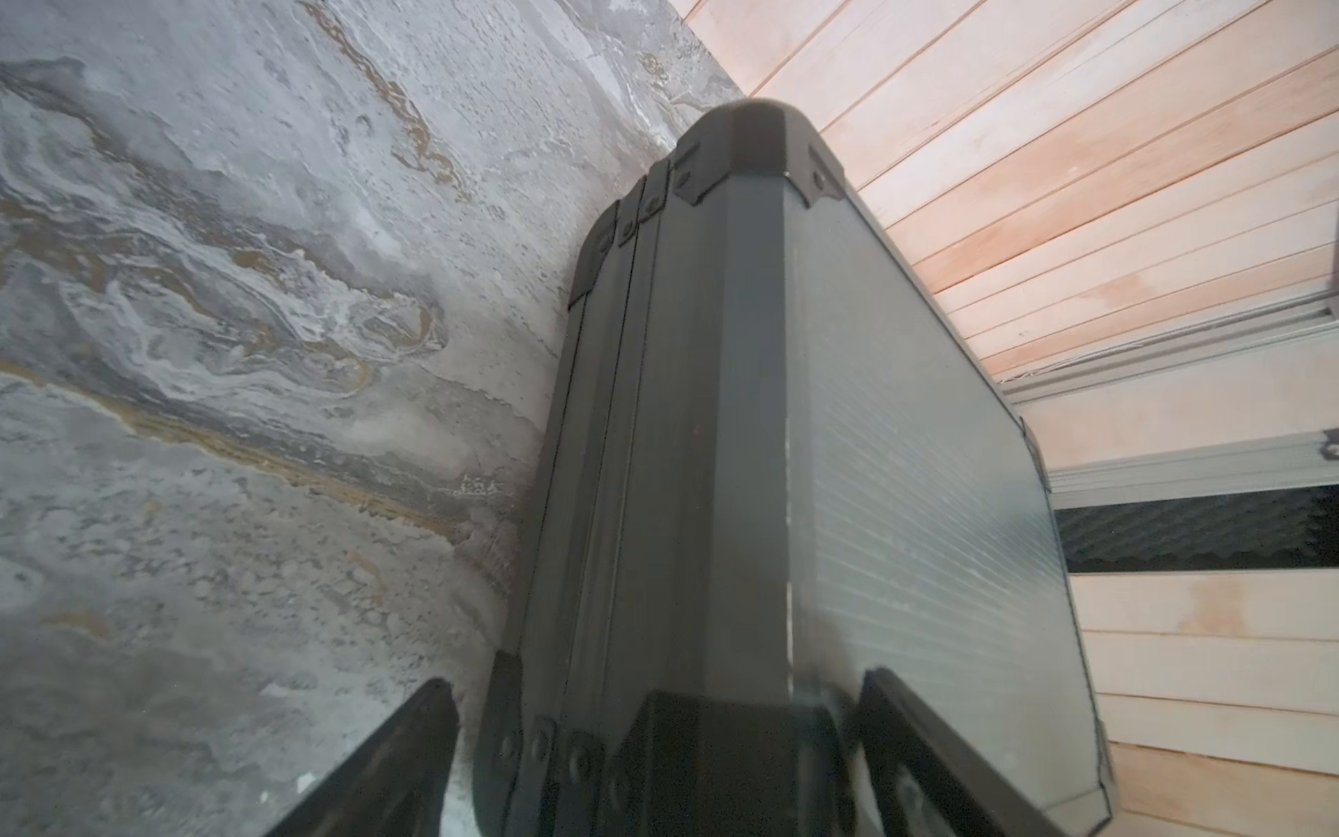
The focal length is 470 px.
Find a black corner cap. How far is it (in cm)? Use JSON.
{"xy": [750, 137], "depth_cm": 13.8}
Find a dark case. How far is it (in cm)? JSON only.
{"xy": [671, 658], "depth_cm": 9.1}
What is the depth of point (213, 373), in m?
0.117
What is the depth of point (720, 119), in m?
0.145
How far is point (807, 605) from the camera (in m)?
0.094
